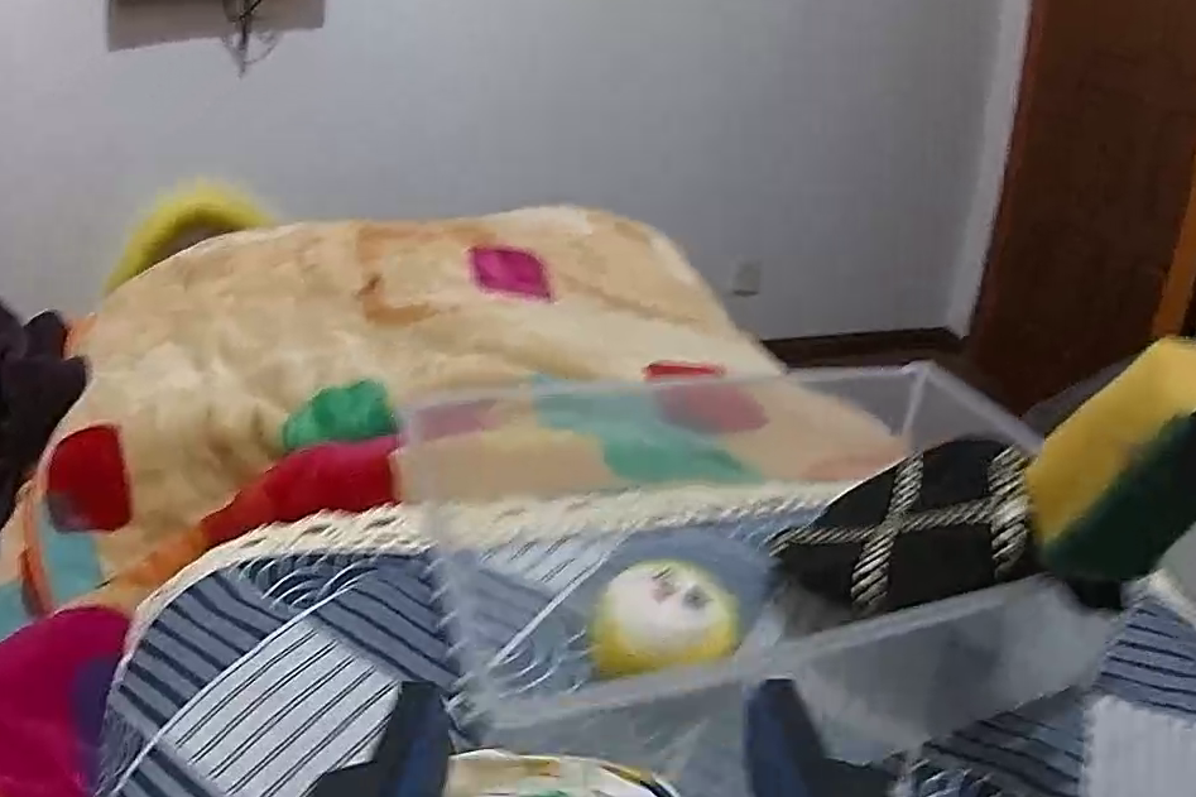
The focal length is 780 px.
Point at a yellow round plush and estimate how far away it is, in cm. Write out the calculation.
Position in the image: (669, 619)
Opposite edges: (587, 627), (739, 602)
Apparent size = sqrt((739 - 587)^2 + (627 - 602)^2) = 154 px
Actual size: about 5.2 cm
Depth = focal length * actual size / apparent size = 780 * 5.2 / 154 = 26.3 cm
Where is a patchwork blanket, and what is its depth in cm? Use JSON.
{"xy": [398, 335], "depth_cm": 66.3}
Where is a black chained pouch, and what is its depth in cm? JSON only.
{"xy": [916, 531], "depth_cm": 24.6}
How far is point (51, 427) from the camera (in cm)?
54.1
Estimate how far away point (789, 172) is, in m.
1.795
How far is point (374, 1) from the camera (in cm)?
119.1
